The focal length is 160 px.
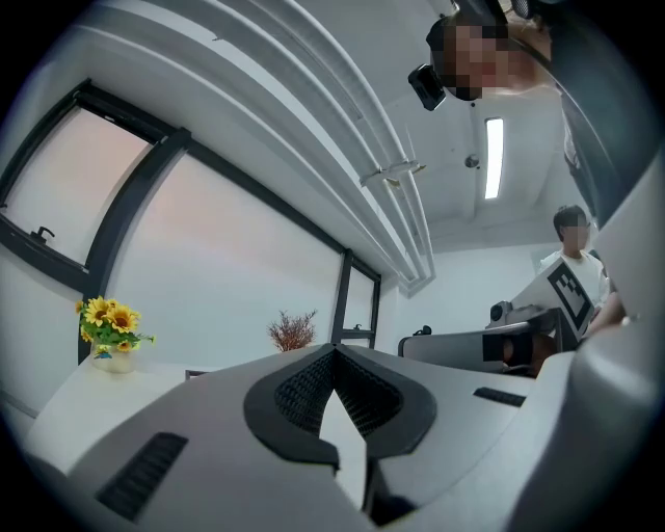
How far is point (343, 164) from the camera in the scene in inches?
38.80

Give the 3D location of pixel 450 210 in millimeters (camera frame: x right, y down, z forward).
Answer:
(2378, -1156, 2625)

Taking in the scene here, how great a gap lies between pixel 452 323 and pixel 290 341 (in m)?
2.870

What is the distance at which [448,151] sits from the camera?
5.316 ft

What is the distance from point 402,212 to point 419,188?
0.535 meters

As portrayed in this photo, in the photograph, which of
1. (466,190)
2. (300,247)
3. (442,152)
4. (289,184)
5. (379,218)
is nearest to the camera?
(289,184)

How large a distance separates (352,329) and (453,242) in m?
2.694

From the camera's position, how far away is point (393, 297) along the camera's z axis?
212.9 centimetres

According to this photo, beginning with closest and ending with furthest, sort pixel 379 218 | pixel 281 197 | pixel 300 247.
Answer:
pixel 281 197 → pixel 300 247 → pixel 379 218

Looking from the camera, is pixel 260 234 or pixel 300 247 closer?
pixel 260 234

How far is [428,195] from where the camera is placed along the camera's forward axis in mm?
2446

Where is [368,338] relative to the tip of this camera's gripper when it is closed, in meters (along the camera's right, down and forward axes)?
(0.488, 0.916, 1.911)

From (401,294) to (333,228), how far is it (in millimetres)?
1896

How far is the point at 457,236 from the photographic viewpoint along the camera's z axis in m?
2.656

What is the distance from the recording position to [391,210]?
51.10 inches

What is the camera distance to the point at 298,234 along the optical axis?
1260 mm

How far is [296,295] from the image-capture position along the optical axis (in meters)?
1.193

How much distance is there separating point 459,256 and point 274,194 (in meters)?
3.244

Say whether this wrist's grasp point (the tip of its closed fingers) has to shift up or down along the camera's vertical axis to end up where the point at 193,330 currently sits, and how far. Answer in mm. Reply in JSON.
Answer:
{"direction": "down", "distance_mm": 278}

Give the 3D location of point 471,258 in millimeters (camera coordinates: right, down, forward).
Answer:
(2617, -180, 2393)

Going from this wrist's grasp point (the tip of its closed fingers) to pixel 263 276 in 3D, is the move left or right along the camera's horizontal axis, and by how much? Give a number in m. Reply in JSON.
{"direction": "left", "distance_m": 0.465}

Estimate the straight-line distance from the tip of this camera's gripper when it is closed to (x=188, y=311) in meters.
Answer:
0.923

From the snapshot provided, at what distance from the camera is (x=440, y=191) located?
2296 mm

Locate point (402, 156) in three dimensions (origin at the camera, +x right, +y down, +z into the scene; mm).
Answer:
(440, -697, 814)

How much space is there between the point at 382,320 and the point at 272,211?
75.85 inches

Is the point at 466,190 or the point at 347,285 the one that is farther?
the point at 466,190

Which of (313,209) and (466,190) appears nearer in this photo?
(313,209)
